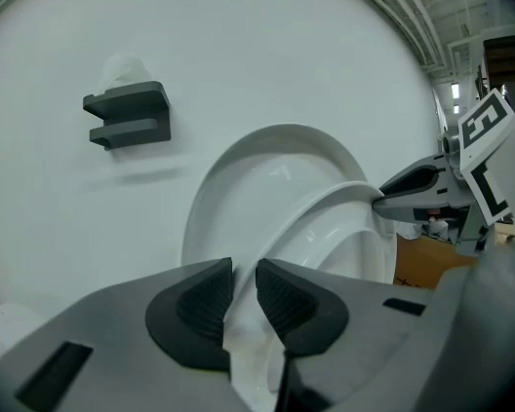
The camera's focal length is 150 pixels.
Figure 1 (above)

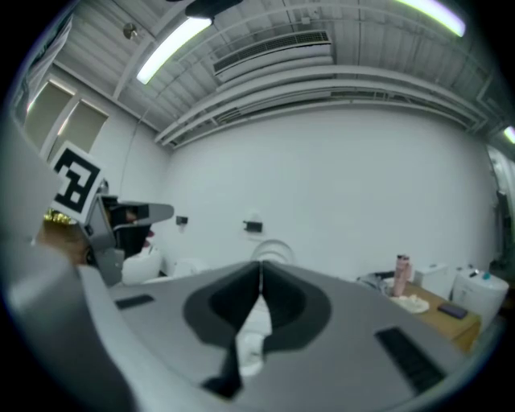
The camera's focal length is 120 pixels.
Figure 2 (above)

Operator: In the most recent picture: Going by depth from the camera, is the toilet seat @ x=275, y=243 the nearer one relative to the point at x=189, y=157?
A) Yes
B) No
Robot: A
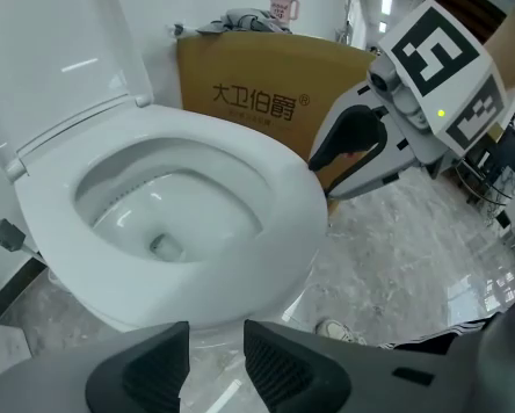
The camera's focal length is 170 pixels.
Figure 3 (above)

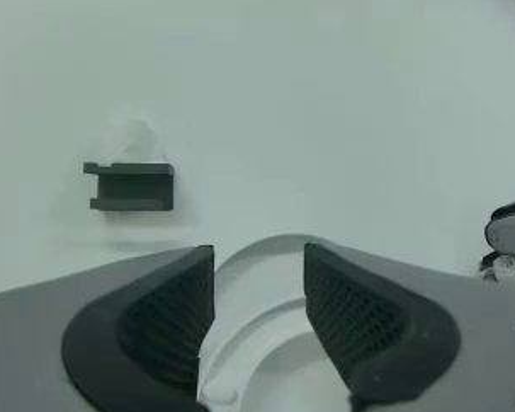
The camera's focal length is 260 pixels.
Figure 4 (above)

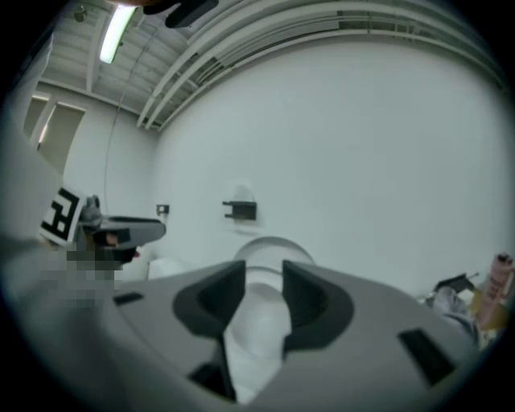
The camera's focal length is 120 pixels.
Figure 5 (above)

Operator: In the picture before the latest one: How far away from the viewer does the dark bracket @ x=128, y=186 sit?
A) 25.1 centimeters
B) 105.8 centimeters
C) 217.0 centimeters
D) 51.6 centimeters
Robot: D
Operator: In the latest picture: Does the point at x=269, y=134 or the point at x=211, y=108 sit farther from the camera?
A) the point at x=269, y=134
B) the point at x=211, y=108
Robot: B
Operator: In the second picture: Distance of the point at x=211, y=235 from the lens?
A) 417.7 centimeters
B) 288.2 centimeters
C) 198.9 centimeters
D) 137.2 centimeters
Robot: D
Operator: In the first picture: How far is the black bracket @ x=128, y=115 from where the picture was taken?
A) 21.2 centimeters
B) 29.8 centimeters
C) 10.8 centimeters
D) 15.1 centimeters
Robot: A
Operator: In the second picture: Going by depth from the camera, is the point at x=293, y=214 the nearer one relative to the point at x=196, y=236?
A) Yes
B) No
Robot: A
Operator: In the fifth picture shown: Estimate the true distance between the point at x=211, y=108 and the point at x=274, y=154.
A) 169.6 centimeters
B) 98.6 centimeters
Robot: B
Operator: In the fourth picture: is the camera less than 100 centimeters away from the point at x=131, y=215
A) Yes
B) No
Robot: A
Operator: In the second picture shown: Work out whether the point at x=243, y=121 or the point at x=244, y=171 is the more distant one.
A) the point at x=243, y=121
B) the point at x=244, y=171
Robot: A
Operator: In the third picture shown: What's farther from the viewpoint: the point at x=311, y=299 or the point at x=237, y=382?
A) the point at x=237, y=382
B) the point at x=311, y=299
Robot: B
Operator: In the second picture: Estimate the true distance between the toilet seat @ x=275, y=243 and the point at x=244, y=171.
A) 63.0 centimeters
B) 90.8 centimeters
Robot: B
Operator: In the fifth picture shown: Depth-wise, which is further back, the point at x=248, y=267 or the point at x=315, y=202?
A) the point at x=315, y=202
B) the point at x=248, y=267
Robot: A
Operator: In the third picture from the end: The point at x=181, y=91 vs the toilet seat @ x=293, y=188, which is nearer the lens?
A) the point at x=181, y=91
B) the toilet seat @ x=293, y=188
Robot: B
